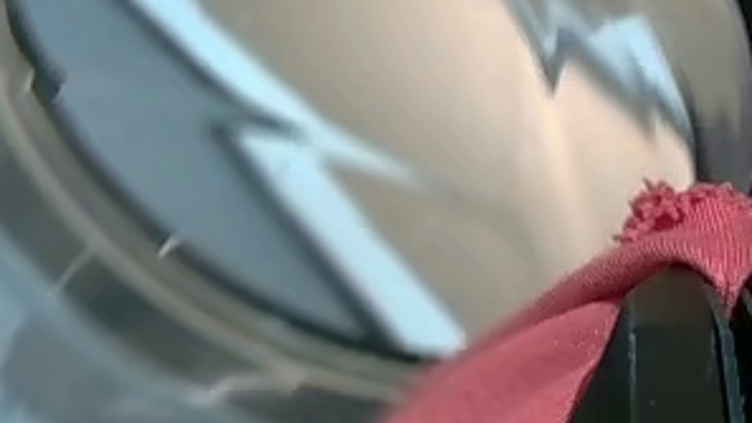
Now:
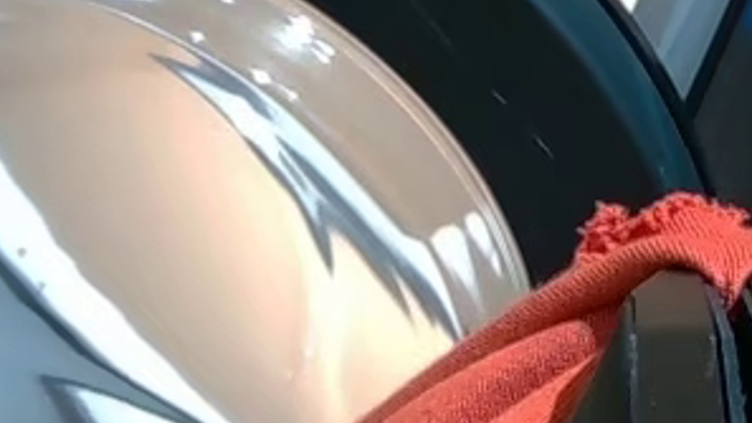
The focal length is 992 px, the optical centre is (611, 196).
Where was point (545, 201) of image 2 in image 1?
out of view
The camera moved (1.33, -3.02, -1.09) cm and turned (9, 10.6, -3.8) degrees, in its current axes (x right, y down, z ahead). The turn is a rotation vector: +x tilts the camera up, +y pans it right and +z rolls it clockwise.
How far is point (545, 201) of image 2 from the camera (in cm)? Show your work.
Same point in image 1: out of view, so can't triangulate
Estimated depth ≈ 31.2 cm
